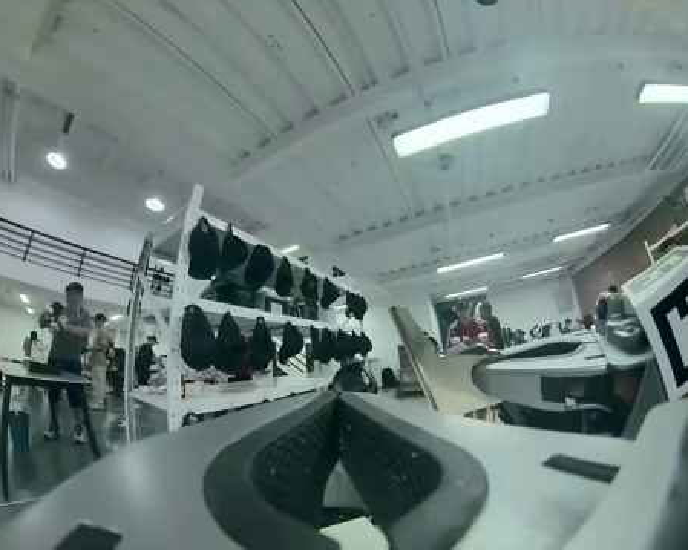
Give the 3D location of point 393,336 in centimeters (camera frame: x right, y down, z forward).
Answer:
(110.4, 137.6, 504.9)

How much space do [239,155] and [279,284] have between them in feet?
4.511

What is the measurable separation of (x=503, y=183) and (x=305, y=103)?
8.170 ft

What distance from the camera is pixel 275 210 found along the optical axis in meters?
2.494

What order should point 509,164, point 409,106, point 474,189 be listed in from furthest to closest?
1. point 474,189
2. point 509,164
3. point 409,106

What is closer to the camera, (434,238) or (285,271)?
(285,271)

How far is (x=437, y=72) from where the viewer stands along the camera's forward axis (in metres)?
1.214

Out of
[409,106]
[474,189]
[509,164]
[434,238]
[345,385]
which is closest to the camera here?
[345,385]

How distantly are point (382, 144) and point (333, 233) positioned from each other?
1667 millimetres

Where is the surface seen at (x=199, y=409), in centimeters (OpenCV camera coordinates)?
(-55.9, 52.7, 73.5)

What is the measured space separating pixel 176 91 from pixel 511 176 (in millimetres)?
3430

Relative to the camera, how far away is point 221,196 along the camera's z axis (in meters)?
2.015

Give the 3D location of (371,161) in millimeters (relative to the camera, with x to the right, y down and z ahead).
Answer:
(274, -1113, 2141)

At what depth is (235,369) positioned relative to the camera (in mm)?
924

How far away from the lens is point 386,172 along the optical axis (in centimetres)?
229.5

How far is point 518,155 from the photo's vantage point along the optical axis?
204.1 cm

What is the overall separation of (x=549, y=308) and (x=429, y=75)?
5921 mm

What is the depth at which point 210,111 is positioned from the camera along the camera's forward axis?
4.612ft

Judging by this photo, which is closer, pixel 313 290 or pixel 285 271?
pixel 285 271

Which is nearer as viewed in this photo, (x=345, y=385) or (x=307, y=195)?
(x=345, y=385)

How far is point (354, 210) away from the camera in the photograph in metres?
2.922

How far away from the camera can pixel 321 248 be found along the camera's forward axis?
131.18 inches

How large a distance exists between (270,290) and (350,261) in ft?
8.954
